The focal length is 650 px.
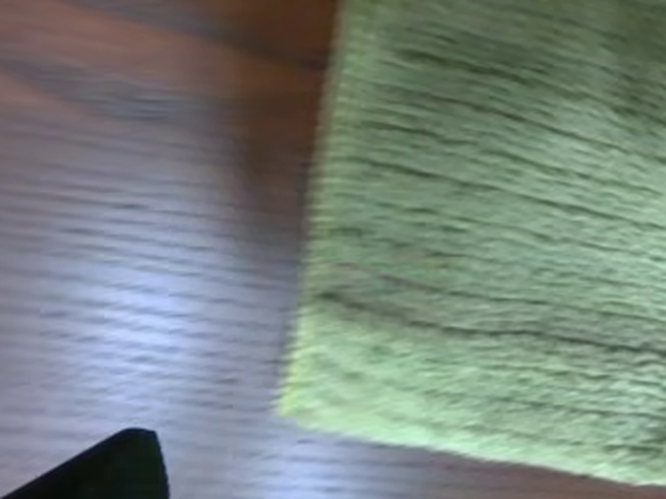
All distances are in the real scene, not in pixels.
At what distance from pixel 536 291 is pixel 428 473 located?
5.6 centimetres

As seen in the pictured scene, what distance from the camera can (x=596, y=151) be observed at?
13.9cm

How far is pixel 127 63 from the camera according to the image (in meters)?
0.14

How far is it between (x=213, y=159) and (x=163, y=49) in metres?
0.02

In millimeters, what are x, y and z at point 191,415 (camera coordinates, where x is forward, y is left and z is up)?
(161, 32, -39)

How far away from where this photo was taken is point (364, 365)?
0.15 meters

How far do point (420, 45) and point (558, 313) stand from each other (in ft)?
0.23

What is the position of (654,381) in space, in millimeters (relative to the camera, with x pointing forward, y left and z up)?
(157, -82, -34)

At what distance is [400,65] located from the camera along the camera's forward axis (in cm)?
13.5

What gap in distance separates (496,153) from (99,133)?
8.3 cm

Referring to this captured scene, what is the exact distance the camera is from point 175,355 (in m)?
0.16

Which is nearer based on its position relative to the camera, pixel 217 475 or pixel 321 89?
pixel 321 89

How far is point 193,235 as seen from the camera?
0.15 meters

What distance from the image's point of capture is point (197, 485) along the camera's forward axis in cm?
16.7

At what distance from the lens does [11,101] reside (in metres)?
0.14

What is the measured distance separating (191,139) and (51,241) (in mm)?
37

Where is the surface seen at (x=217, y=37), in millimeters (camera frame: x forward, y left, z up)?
(134, 22, 43)

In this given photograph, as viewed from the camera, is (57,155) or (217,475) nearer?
(57,155)

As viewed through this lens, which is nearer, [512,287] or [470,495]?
[512,287]

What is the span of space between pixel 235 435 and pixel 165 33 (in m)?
0.09

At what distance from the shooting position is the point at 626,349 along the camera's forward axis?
154 mm
